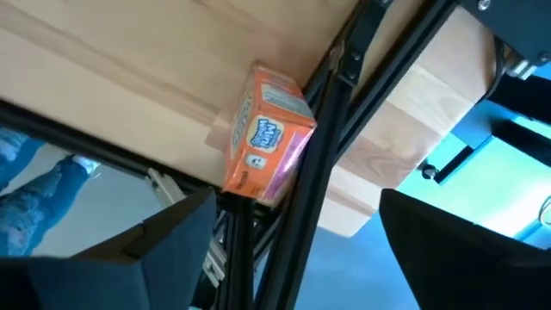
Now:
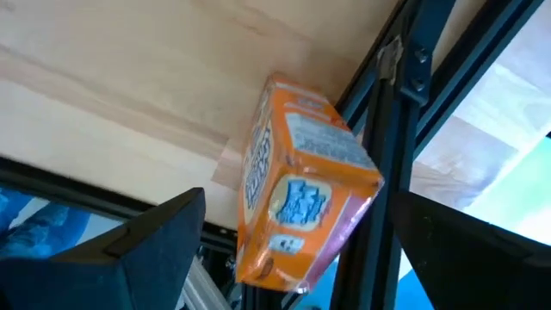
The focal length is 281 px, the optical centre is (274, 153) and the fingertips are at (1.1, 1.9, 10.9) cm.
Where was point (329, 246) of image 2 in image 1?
[283, 165]
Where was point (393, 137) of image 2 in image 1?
[331, 108]
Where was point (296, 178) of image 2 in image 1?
[263, 118]
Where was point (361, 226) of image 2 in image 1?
[303, 156]
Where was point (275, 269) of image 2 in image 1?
[248, 180]
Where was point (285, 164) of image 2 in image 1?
[257, 109]
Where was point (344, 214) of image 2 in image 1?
[292, 144]
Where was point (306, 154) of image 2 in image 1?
[270, 104]
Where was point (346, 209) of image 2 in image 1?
[293, 140]
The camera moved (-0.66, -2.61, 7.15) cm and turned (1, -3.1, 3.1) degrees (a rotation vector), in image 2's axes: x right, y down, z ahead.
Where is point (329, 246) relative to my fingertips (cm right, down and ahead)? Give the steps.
Match in image 1: (283, 165)
Lens distortion: small
Without the rotation = (283, 165) rotated by (-1, 3.1, -3.1) degrees = (299, 169)
Parallax in y = 169 - 246 = -77 px
Pixels from centre = 169 - 153 = 16 px
Depth = (focal length · move down - pixels from centre · move ahead) / parallax = (281 · (-2.61) - 16 · 7.15) / (-77) = (-733.41 - 114.4) / (-77) = -847.81 / (-77) = 11.0 cm
Right of the camera = (x - centre x) · depth / focal length = (329 - 274) · 11.0 / 281 = 2.2 cm
Down from the camera = (y - centre y) · depth / focal length = (246 - 153) · 11.0 / 281 = 3.6 cm
Offset = (right, down, depth) - fingertips = (2.2, 3.6, 11.0) - (1.1, 1.9, 10.9) = (1.1, 1.7, 0.1) cm
Between the fingers? maybe
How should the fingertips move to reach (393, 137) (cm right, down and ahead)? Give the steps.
Match in image 1: (331, 108)
Lens distortion: small
Without the rotation = (331, 108) rotated by (-1, 3.1, -3.1) degrees = (344, 109)
Parallax in x = 344 - 393 = -49 px
Pixels from centre = 344 - 274 = 70 px
Depth = (focal length · move right - pixels from centre · move ahead) / parallax = (281 · (-0.66) - 70 · 7.15) / (-49) = (-185.46 - 500.5) / (-49) = -685.96 / (-49) = 14.0 cm
Right of the camera = (x - centre x) · depth / focal length = (393 - 274) · 14.0 / 281 = 5.9 cm
Down from the camera = (y - centre y) · depth / focal length = (137 - 153) · 14.0 / 281 = -0.8 cm
Offset = (right, down, depth) - fingertips = (5.9, -0.8, 14.0) - (1.1, 1.9, 10.9) = (4.8, -2.7, 3.1) cm
Between the fingers? no
